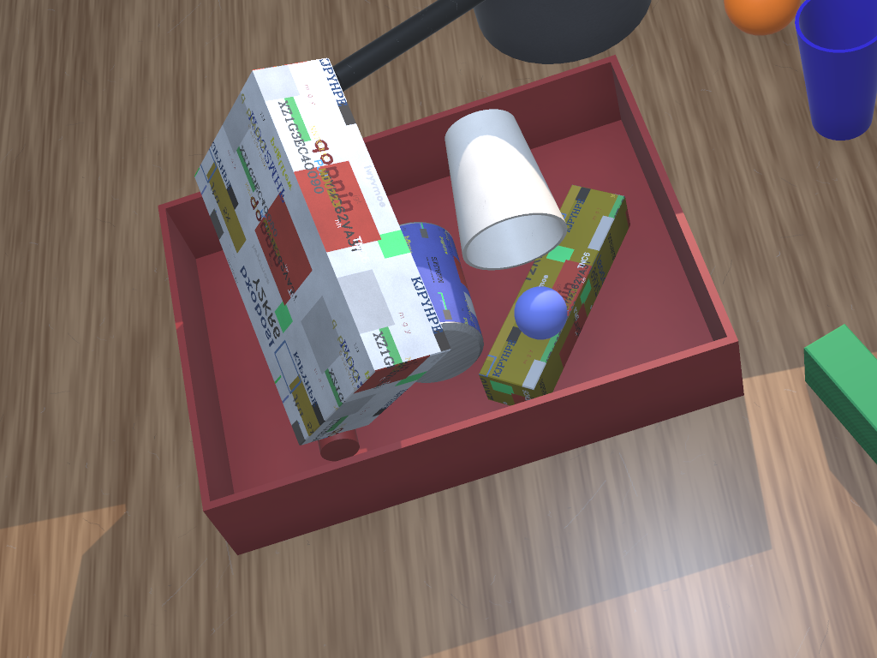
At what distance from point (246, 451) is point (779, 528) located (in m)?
0.415

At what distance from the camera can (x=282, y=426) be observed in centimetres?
118.4

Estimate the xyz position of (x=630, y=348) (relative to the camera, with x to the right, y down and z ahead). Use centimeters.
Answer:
(14.9, 1.5, 115.2)

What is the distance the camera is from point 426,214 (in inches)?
50.03

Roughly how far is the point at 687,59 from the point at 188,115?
466 mm

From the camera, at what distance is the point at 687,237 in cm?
110.8

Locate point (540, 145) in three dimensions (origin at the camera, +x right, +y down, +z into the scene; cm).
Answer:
(8.8, -15.8, 128.3)

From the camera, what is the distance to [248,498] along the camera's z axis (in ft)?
3.512

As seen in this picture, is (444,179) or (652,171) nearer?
(652,171)

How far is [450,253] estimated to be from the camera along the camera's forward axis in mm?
1171

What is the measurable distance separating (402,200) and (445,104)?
11.3 centimetres

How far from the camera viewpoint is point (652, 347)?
1.148 meters

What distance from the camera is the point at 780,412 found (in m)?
1.096

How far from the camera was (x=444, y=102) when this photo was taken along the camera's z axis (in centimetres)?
134.2

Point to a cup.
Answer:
[499, 194]

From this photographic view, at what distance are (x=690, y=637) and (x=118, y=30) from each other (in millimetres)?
855

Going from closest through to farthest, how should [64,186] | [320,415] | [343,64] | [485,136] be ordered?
[320,415] → [485,136] → [343,64] → [64,186]

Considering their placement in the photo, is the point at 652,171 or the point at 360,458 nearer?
the point at 360,458
